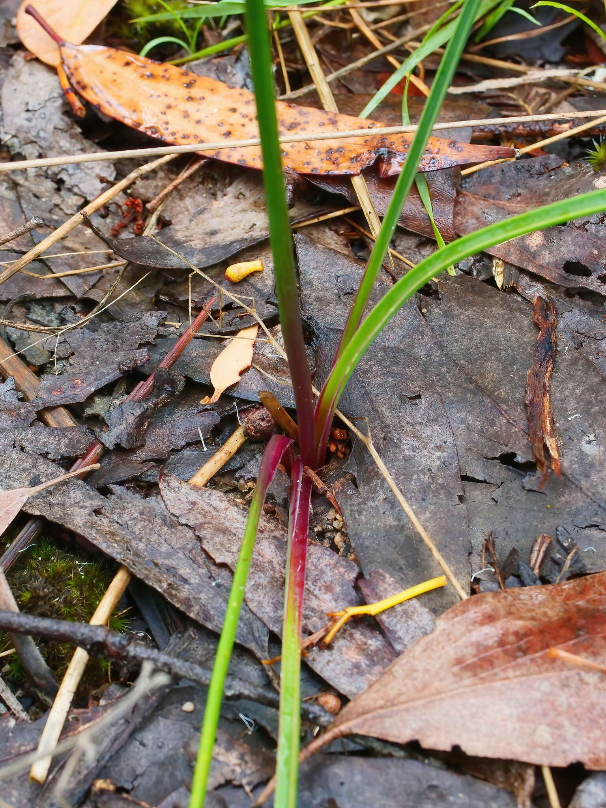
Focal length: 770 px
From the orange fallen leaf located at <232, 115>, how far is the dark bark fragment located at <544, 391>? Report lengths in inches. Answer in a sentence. The real-world distance between the orange fallen leaf located at <232, 115> and the dark bark fragment located at <544, 391> is approximately 3.5in.
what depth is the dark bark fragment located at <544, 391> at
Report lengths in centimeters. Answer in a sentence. In this image, the depth of the dark bark fragment located at <544, 391> is roughly 13.8cm.
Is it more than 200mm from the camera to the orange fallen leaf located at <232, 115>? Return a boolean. false
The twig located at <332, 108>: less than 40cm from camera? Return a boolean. true
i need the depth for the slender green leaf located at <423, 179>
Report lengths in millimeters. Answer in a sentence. From where the picture was taken, the slender green leaf located at <423, 179> is about 158mm away.
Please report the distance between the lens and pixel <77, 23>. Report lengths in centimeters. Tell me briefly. The camera sees pixel <77, 23> at a depth of 18.0cm.
